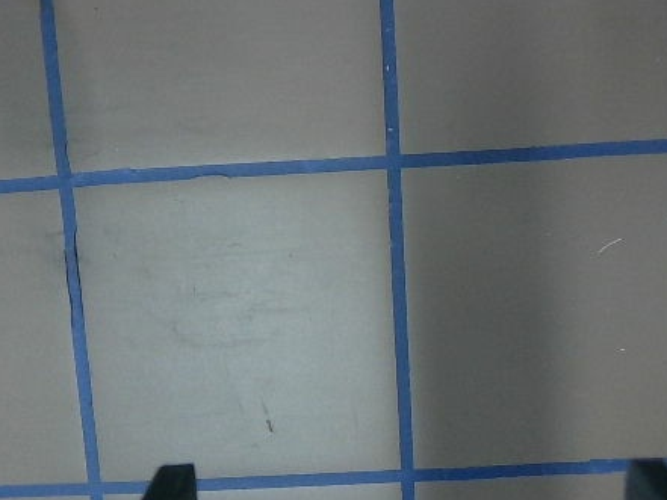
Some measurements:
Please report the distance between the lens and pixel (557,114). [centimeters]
49.1 centimeters.
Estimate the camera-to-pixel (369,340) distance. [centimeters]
52.4 centimeters.
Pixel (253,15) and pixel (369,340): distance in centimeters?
25.0 centimeters.
